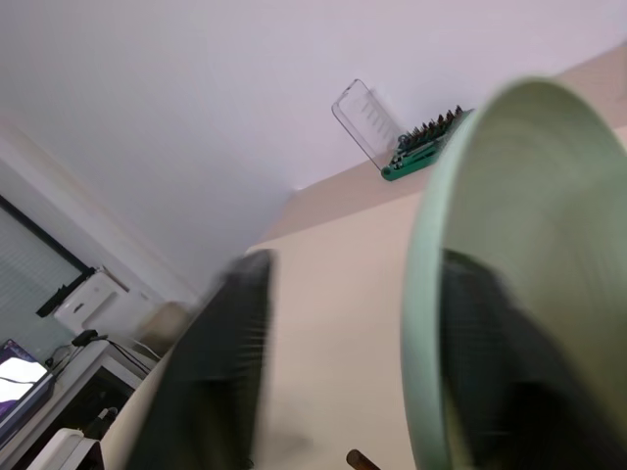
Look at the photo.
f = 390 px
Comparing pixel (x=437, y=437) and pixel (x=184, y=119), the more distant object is pixel (x=184, y=119).
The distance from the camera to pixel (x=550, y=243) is 17cm.
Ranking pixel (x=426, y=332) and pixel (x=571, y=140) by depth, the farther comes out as pixel (x=571, y=140).
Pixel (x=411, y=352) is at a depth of 8cm.
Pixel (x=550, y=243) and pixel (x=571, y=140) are 4cm apart.
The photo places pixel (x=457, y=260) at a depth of 8cm.
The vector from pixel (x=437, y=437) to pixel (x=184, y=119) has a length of 98cm.
